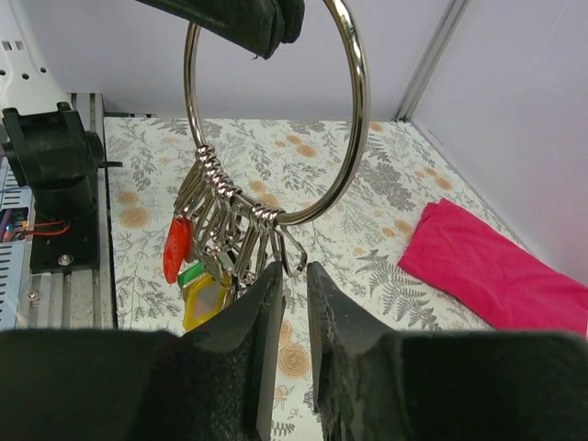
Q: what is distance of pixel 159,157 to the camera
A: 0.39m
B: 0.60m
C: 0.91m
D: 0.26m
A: B
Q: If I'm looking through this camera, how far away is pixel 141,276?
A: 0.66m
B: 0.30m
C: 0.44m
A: C
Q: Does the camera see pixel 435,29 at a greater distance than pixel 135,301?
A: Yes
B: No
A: A
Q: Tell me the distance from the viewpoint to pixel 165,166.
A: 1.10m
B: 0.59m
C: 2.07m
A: B
